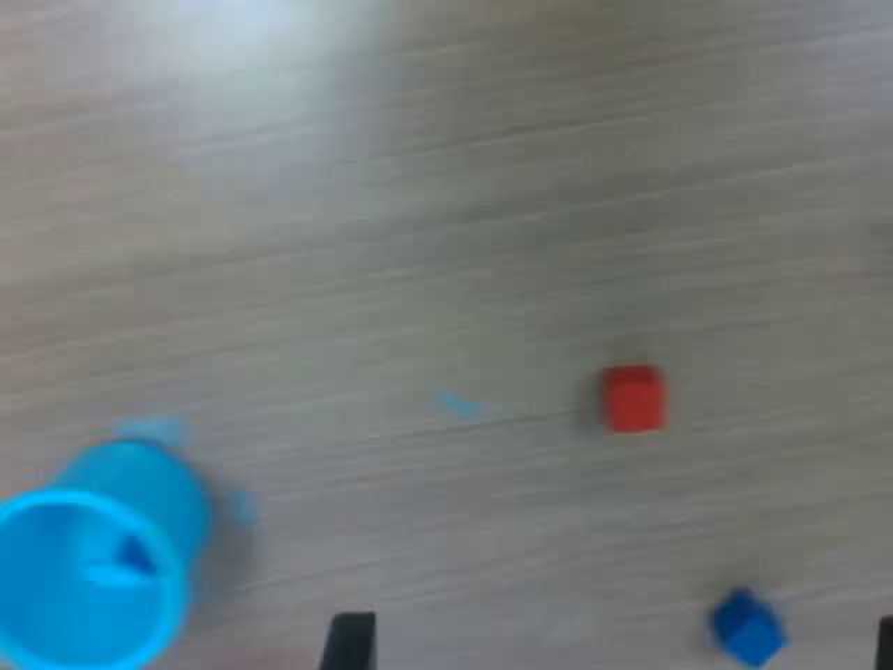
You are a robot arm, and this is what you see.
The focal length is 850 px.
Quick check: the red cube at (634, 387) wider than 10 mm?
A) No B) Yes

B

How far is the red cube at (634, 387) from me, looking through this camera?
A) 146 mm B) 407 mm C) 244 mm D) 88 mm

B

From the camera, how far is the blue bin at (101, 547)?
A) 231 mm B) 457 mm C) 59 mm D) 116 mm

B

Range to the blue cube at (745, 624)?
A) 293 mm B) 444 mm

B

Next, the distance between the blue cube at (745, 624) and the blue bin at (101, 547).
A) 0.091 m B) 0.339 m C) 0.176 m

B

